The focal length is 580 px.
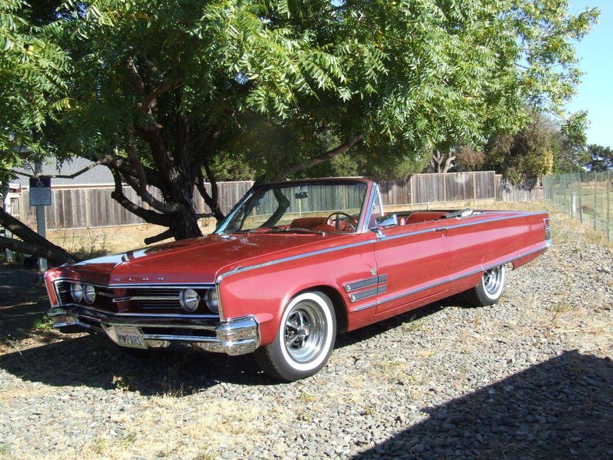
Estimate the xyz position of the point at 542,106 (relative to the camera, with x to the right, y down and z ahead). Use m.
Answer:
(5.28, -2.76, 13.00)

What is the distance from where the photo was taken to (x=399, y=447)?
140 inches

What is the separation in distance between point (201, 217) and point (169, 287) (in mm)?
4780

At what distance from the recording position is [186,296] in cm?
419

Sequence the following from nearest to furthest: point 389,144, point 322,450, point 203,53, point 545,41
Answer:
point 322,450 → point 203,53 → point 389,144 → point 545,41

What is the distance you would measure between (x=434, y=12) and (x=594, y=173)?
30.1 ft

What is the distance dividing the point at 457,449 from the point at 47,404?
3070mm

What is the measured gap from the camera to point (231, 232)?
5.97 meters

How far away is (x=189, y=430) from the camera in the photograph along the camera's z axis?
3.84 m

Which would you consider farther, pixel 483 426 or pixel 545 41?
pixel 545 41

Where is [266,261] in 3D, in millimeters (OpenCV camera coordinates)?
(-299, 235, 4355)

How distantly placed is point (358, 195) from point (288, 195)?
777 mm

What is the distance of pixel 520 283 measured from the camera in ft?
28.3

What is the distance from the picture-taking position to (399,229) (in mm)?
5695

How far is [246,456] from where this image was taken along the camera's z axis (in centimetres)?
350

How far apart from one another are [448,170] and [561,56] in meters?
32.7

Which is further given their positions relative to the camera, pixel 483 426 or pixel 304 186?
pixel 304 186

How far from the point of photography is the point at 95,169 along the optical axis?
28.2m

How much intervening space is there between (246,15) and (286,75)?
2.79 feet

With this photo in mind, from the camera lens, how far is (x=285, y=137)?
329 inches

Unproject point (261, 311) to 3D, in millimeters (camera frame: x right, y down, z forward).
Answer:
(-321, 589, 4184)

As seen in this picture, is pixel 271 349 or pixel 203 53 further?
pixel 203 53

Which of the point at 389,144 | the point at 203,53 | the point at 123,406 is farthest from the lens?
the point at 389,144
